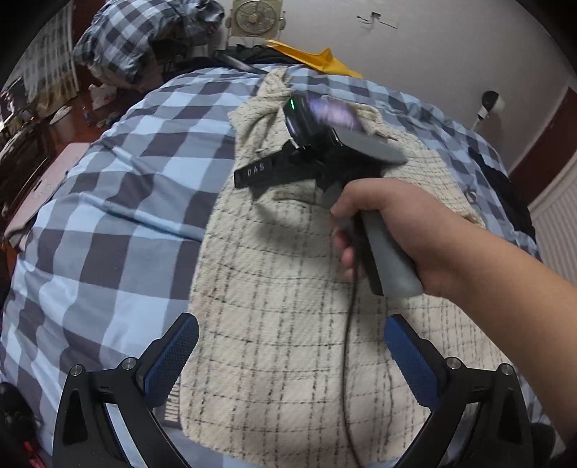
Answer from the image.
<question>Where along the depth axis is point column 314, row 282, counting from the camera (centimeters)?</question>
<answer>about 24.4cm</answer>
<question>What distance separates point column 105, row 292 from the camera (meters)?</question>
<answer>about 0.193m</answer>
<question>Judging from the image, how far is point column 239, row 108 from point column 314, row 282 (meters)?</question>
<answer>about 0.378m</answer>
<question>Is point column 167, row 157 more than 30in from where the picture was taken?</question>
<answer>no</answer>
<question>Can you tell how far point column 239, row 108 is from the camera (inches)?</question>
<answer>about 15.0in</answer>
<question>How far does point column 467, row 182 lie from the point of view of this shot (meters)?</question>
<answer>about 0.460m</answer>
